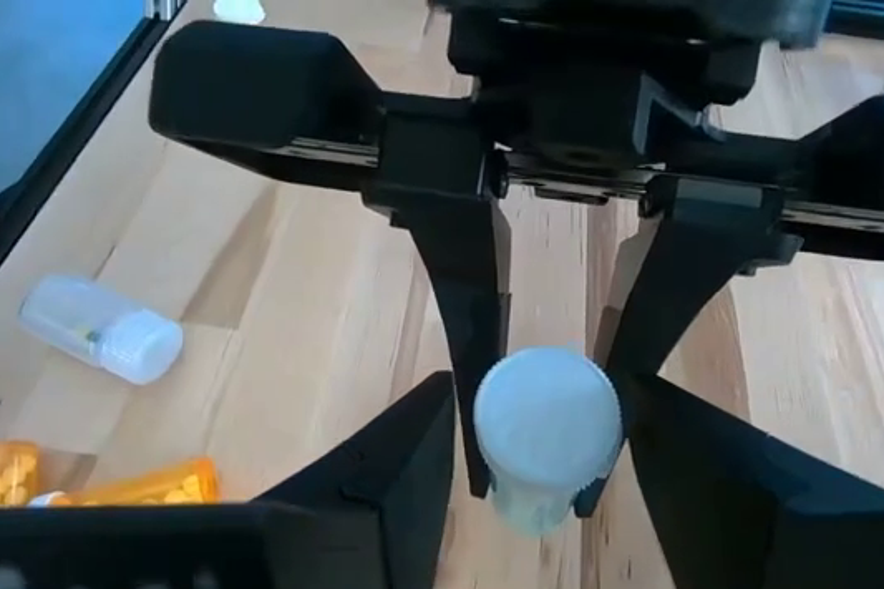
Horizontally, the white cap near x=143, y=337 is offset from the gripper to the left.
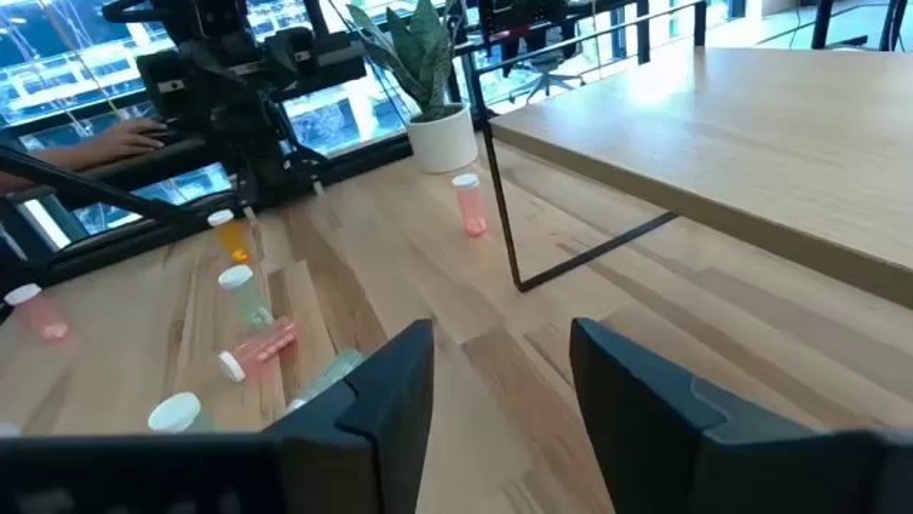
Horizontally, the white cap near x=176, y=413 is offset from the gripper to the left.
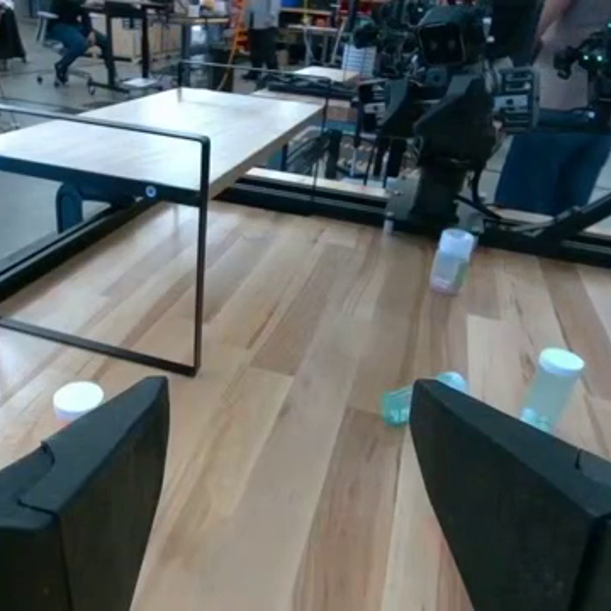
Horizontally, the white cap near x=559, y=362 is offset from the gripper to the right.
